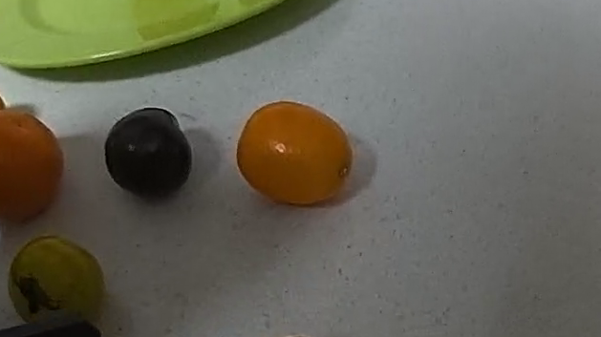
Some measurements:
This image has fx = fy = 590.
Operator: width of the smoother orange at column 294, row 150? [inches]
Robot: 1.3 inches
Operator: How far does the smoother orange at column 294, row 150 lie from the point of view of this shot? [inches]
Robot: 6.6 inches
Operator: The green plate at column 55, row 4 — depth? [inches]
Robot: 11.2 inches
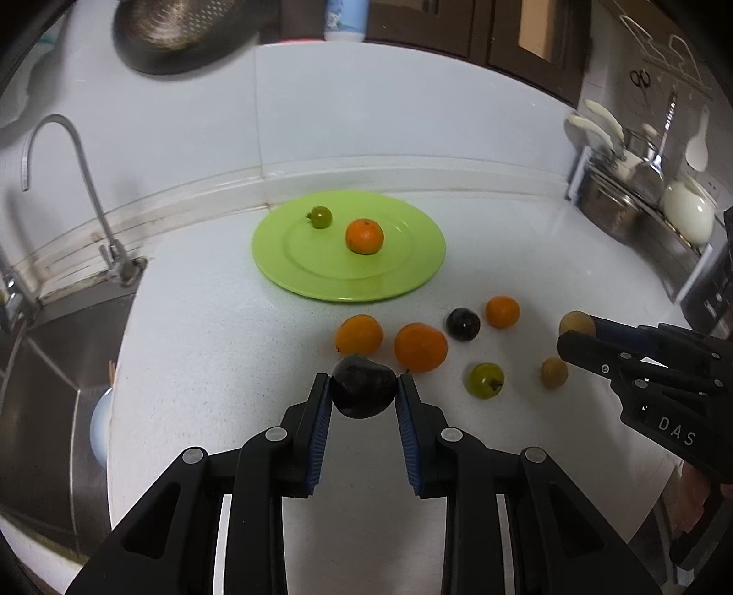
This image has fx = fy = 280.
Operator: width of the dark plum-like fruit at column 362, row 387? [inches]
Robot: 1.0 inches
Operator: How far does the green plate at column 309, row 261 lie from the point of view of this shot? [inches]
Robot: 11.4 inches
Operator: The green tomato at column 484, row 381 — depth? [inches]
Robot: 7.3 inches
